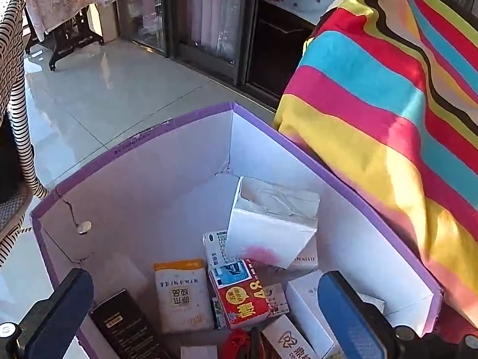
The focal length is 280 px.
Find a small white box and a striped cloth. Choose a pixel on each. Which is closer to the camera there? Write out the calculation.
Small white box: at (273, 221), depth ≈ 20.2 cm
Striped cloth: at (385, 70), depth ≈ 23.2 cm
Compare the depths: 20.2 < 23.2
Answer: small white box
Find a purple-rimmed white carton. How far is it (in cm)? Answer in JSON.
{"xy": [164, 188], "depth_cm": 32.3}
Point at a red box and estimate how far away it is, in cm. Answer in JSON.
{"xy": [235, 281], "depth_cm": 24.1}
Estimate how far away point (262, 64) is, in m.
1.338
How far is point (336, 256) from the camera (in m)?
0.284
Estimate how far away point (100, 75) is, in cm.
132.8
